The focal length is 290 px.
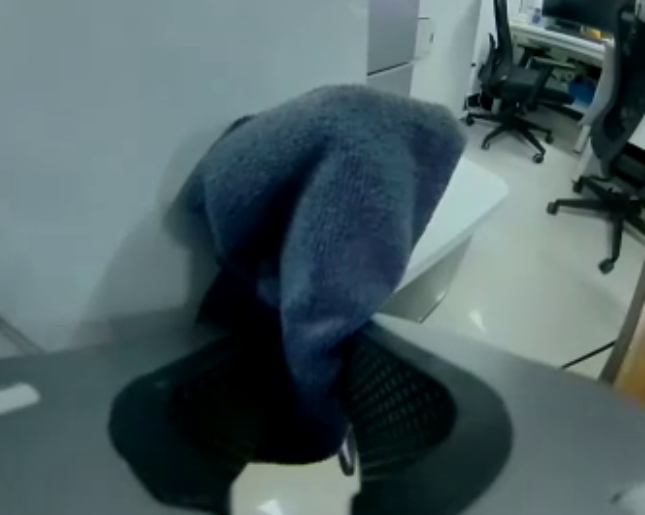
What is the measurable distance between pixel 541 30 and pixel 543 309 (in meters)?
1.951

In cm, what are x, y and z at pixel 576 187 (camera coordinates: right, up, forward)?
(145.3, 30.0, 133.9)

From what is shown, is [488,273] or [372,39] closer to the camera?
[372,39]

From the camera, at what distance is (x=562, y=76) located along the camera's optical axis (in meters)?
1.764

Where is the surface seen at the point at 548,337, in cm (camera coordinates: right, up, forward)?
(79.5, -33.3, 93.4)

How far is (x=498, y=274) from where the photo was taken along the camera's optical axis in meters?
1.097

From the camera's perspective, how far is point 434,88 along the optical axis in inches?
54.94

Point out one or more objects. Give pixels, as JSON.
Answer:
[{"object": "cloth", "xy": [325, 197]}]

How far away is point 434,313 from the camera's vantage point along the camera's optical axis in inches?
40.71

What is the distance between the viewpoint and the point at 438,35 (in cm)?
115.1

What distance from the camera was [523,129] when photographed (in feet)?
5.152

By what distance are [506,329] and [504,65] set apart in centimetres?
142.5

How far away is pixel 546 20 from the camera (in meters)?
1.414

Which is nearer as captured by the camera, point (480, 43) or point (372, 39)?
point (372, 39)

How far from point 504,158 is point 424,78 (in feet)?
2.432

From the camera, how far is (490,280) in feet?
3.572

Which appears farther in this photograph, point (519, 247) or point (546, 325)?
point (519, 247)

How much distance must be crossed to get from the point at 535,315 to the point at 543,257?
0.980 feet
